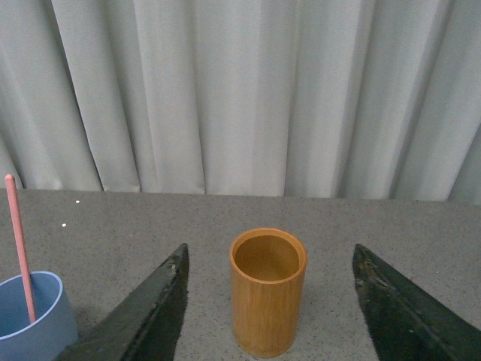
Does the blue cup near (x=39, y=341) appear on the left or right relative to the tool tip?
Left.
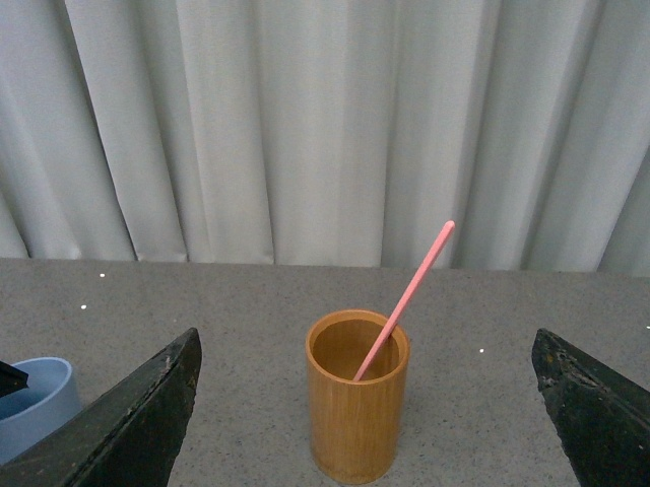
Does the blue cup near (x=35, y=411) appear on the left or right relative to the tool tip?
Left.
